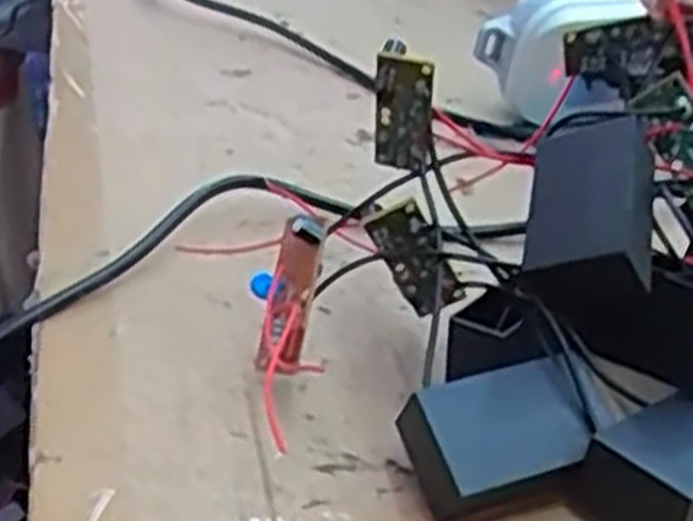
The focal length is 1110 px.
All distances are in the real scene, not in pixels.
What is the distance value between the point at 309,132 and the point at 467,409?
0.21m

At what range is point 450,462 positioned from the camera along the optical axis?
10.26 inches

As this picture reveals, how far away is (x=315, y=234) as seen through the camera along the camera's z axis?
1.002 ft

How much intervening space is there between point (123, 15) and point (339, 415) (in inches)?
14.00

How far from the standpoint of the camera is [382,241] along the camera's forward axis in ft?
1.02

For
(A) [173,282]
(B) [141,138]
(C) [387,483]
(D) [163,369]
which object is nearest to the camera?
(C) [387,483]

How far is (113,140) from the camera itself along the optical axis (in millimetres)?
449

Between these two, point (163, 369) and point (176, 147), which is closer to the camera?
point (163, 369)

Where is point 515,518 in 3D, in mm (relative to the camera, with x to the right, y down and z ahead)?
(41, 62, 267)

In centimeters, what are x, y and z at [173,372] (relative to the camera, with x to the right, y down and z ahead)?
(-4.8, 3.1, 30.7)

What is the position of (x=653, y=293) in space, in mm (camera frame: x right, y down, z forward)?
(77, 8, 280)

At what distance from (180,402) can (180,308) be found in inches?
1.79

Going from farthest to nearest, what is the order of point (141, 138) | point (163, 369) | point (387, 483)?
point (141, 138), point (163, 369), point (387, 483)

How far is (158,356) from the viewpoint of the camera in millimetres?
313

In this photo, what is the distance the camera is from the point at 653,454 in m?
0.26

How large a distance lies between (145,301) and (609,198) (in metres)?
0.14

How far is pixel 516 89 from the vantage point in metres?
0.48

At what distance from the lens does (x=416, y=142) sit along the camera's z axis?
1.030 feet

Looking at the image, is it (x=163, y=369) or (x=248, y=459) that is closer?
(x=248, y=459)

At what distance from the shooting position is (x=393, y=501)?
27.3 cm

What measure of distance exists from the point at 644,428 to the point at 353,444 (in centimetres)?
7.3

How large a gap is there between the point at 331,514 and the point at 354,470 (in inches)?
0.67

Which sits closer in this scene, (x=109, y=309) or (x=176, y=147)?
(x=109, y=309)
